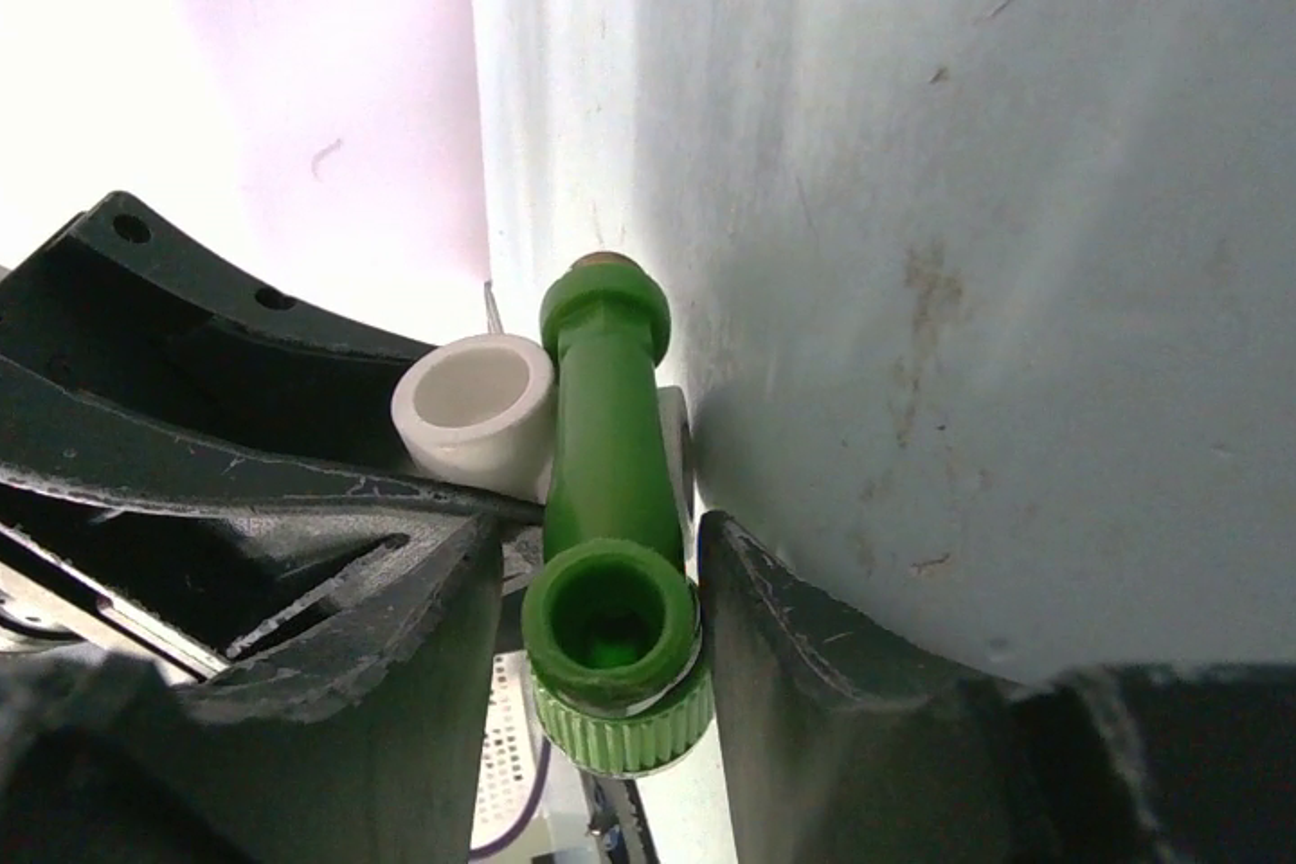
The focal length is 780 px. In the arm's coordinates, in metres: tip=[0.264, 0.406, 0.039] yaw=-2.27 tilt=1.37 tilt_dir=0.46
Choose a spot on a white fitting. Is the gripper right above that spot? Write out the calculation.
White fitting: at (470, 414)
Going straight down, the gripper lands at: (596, 526)
Gap right in the image ≈ -0.026 m
Gap up in the image ≈ 0.014 m
Image right, in the arm's axes = (cos(yaw), sin(yaw)) = (cos(-2.27), sin(-2.27)) = (-0.644, -0.765)
Image up, in the arm's axes = (-sin(yaw), cos(yaw)) = (0.765, -0.644)
Move = gap right * image right + gap up * image up = -0.026 * (-0.644, -0.765) + 0.014 * (0.765, -0.644) = (0.027, 0.011) m
Target = tip + move = (0.264, 0.406) + (0.027, 0.011) = (0.291, 0.417) m
Distance to move = sqrt(0.027^2 + 0.011^2) = 0.029 m
Lined up (within 0.02 m)? 0.029 >= 0.02, so no
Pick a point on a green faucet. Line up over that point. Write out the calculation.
Green faucet: at (609, 434)
Going straight down, the gripper lands at: (596, 526)
Gap right in the image ≈ 0.008 m
Gap up in the image ≈ 0.024 m
Image right, in the arm's axes = (cos(yaw), sin(yaw)) = (cos(-2.27), sin(-2.27)) = (-0.644, -0.765)
Image up, in the arm's axes = (-sin(yaw), cos(yaw)) = (0.765, -0.644)
Move = gap right * image right + gap up * image up = 0.008 * (-0.644, -0.765) + 0.024 * (0.765, -0.644) = (0.013, -0.022) m
Target = tip + move = (0.264, 0.406) + (0.013, -0.022) = (0.277, 0.384) m
Distance to move = sqrt(0.013^2 + (-0.022)^2) = 0.026 m
Lined up already (within 0.02 m)? 0.026 >= 0.02, so no
